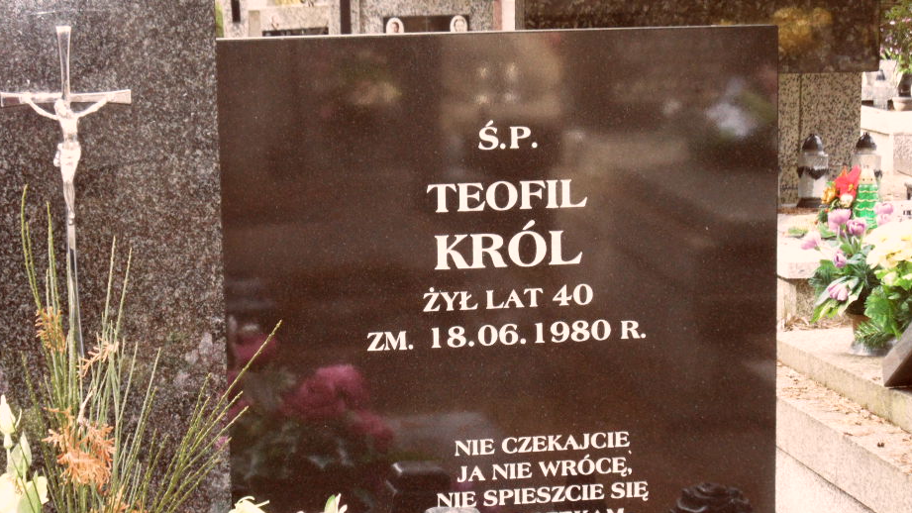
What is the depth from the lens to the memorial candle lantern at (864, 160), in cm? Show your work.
Edge pixels: (863, 131), (879, 184)
Physical size parallel to the image plane: about 14.8 cm
Size in the image = sqrt((879 - 863)^2 + (184 - 131)^2) = 55 px
Focal length: about 2340 px
Distance from the camera = focal length * physical size / size in the image = 2340 * 14.8 / 55 = 629.7 cm
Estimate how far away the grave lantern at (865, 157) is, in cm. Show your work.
Edge pixels: (863, 131), (879, 183)
Physical size parallel to the image plane: about 14.6 cm
Size in the image = sqrt((879 - 863)^2 + (183 - 131)^2) = 54 px
Distance from the camera = focal length * physical size / size in the image = 2340 * 14.6 / 54 = 632.7 cm
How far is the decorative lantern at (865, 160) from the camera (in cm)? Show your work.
Edge pixels: (863, 131), (879, 183)
Physical size parallel to the image plane: about 14.6 cm
Size in the image = sqrt((879 - 863)^2 + (183 - 131)^2) = 54 px
Distance from the camera = focal length * physical size / size in the image = 2340 * 14.6 / 54 = 632.7 cm
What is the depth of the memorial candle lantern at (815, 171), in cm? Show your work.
Edge pixels: (812, 133), (812, 208)
Physical size parallel to the image plane: about 21.4 cm
Size in the image = 208 - 133 = 75 px
Distance from the camera = focal length * physical size / size in the image = 2340 * 21.4 / 75 = 667.7 cm
